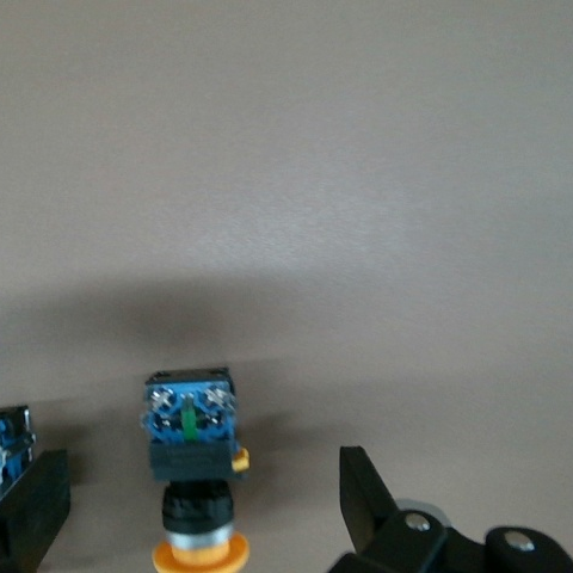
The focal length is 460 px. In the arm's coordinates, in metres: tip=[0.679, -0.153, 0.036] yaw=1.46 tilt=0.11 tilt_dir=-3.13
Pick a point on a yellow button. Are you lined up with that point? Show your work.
Yellow button: at (193, 472)
Going straight down, the gripper lands at: (207, 439)
Offset right in the image ≈ -0.006 m
Offset up in the image ≈ -0.014 m
Image right, in the arm's axes = (cos(yaw), sin(yaw)) = (cos(1.46), sin(1.46)) = (0.111, 0.994)
Image up, in the arm's axes = (-sin(yaw), cos(yaw)) = (-0.994, 0.111)
Move = offset right × image right + offset up × image up = -0.006 × (0.111, 0.994) + (-0.014) × (-0.994, 0.111) = (0.013, -0.008) m
New position = tip + move = (0.679, -0.153) + (0.013, -0.008) = (0.692, -0.161) m
Distance to move = √(0.013² + (-0.008)²) = 0.015 m
Lined up (within 0.02 m)? 0.015 < 0.02, so yes
